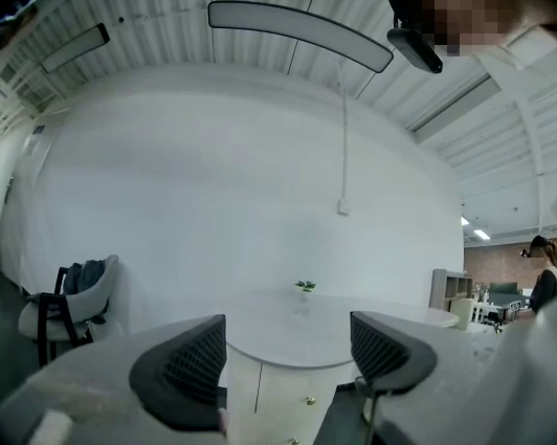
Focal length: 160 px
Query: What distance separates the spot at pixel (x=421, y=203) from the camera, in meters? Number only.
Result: 1.200
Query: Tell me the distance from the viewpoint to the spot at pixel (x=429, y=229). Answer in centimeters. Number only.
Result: 117.1
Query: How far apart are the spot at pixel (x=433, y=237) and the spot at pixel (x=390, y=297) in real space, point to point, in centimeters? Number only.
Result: 87.1
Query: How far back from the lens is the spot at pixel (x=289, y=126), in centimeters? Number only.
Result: 105.9
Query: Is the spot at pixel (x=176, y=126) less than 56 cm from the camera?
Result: no
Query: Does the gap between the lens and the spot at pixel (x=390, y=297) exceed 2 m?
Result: no
